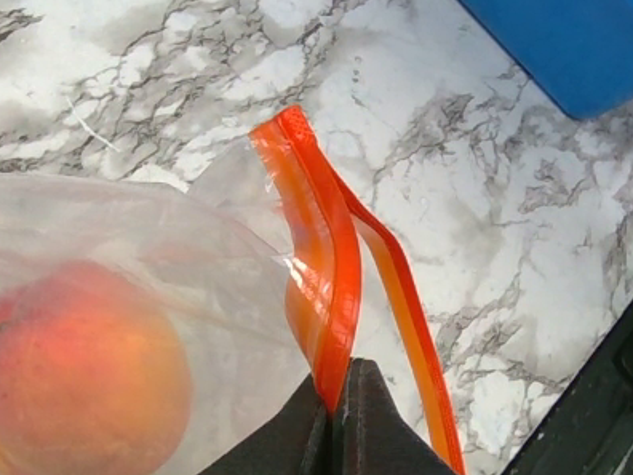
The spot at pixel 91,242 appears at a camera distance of 0.36 m.
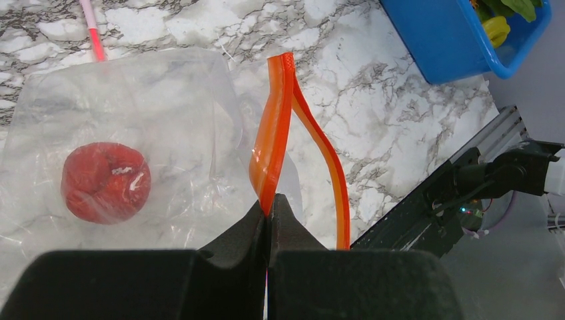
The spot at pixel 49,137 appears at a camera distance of 0.26 m.
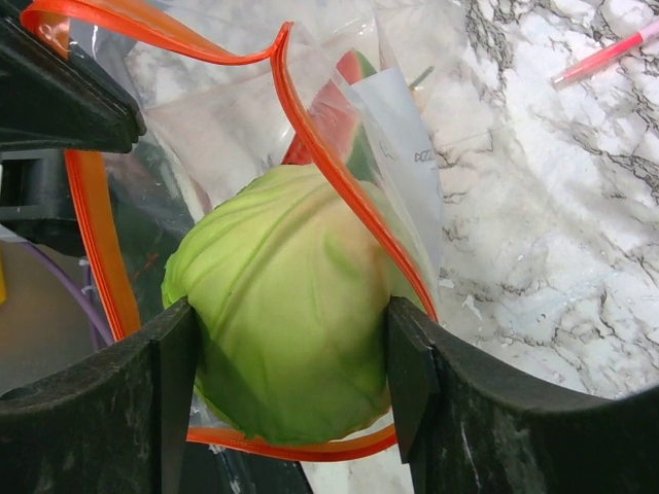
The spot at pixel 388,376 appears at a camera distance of 0.14 m.
